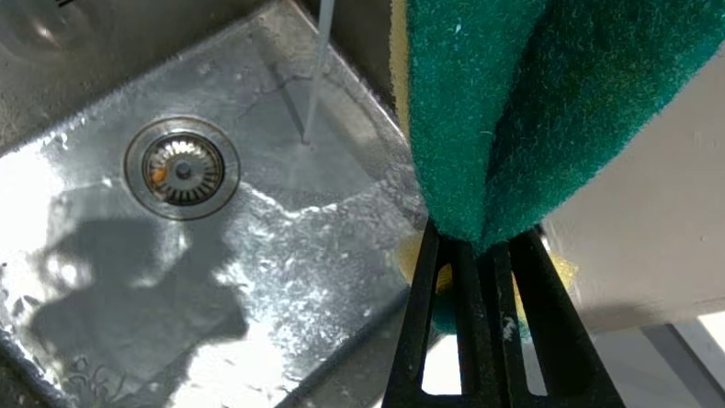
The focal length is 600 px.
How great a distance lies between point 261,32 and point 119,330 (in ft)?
1.20

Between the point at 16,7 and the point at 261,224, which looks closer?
the point at 16,7

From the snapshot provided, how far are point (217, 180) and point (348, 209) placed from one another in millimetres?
146

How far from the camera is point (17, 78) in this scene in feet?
1.78

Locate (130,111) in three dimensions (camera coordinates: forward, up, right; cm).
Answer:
(66.6, 9.7, -24.3)

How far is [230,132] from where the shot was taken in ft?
2.25

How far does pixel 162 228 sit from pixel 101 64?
0.550ft

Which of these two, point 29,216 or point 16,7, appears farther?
point 29,216

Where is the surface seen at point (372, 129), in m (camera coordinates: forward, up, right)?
(0.726, 0.089, 0.014)

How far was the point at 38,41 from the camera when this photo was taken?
20.43 inches

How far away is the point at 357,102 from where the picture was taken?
2.396ft

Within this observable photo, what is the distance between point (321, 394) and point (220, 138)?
11.76 inches

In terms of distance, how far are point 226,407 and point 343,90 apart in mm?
379

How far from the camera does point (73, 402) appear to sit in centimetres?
57.6

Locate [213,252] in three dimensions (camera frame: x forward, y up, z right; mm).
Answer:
(646, -51, -154)

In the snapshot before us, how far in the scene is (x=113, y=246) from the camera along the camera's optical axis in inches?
24.60

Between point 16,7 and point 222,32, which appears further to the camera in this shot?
point 222,32

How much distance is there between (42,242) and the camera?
2.006 ft

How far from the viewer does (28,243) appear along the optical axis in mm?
608

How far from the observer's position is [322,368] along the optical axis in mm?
634

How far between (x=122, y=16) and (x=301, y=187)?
0.24 meters
